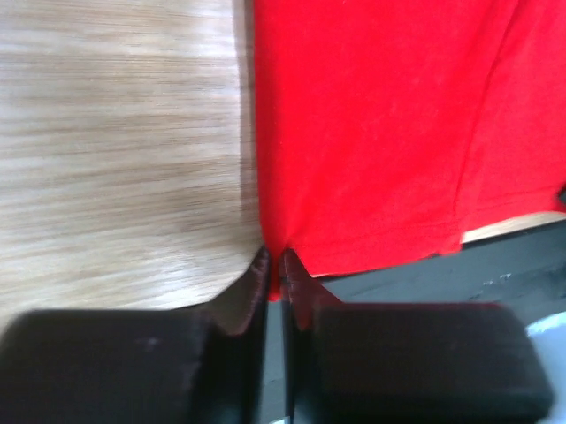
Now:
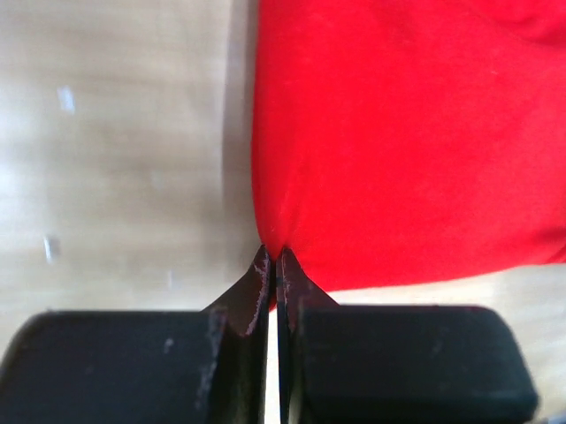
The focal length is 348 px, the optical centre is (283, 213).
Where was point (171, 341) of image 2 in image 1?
on the gripper
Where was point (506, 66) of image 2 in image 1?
out of view
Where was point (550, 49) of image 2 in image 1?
out of view
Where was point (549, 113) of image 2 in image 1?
out of view
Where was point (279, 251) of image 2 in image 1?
on the gripper
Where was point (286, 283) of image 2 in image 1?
on the gripper
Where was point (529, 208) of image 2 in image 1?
out of view
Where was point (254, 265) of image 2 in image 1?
on the gripper
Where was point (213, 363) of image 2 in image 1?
on the gripper
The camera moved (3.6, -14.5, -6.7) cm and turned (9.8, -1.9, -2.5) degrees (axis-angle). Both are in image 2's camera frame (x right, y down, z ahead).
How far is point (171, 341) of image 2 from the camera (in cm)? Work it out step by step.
In image 1: it moves with the camera, so can't triangulate
Depth by eye ≈ 3.2 cm
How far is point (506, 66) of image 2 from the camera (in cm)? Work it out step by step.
In image 1: out of view, so can't triangulate
Depth by eye ≈ 16.1 cm
